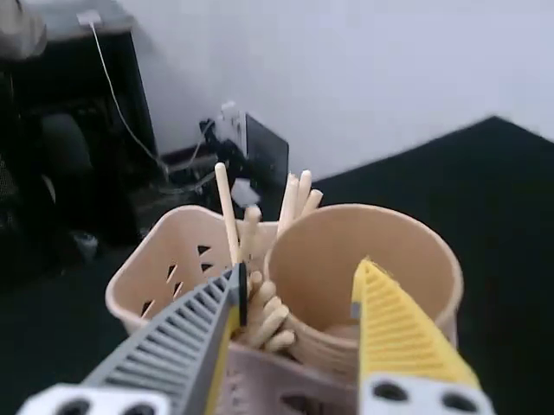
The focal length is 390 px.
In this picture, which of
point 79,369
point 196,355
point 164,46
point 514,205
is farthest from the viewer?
point 164,46

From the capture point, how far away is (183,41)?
1.479 meters

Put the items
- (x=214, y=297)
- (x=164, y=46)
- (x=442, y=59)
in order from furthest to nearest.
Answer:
(x=164, y=46), (x=442, y=59), (x=214, y=297)

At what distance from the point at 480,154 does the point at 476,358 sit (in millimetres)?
325

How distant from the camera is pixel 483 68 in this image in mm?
633

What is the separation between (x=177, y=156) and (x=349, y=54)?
3.485 feet

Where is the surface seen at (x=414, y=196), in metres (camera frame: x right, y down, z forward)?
(0.176, -0.007, 0.473)

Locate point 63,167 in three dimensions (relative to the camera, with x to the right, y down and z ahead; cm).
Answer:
(-37.0, -6.5, 71.7)

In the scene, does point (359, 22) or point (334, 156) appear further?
point (334, 156)

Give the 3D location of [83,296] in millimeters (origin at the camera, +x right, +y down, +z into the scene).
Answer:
(-173, 88, 372)

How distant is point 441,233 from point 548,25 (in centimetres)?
35.8

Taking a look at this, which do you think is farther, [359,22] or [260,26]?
[260,26]

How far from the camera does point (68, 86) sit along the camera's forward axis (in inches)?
54.72

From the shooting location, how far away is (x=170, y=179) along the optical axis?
168.0 centimetres

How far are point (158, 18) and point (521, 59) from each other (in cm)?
121.9

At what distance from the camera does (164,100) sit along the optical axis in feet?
5.246

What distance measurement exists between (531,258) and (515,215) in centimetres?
6.7

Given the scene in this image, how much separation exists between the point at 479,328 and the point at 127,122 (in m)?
1.468

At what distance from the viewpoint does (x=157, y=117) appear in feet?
5.363

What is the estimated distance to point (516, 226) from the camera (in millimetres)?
427

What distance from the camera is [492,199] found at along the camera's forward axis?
46.5cm

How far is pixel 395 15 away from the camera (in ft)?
2.397

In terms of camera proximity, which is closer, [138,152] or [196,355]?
[196,355]
